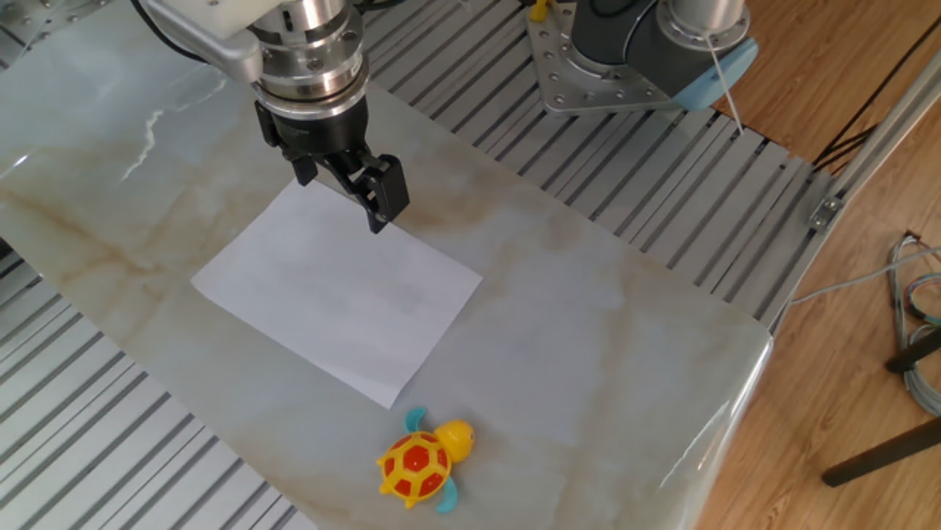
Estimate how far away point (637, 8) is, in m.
0.897
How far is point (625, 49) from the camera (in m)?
0.926
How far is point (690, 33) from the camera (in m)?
0.824
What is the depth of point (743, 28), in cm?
82.8
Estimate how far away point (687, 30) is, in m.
0.824
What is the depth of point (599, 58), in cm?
98.7
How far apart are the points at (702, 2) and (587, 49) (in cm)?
22.9
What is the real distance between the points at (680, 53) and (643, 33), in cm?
7.1
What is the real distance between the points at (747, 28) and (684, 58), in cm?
8.0
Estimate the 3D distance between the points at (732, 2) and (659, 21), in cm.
10.3
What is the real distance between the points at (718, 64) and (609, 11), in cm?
16.8
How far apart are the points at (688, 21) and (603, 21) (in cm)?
14.8
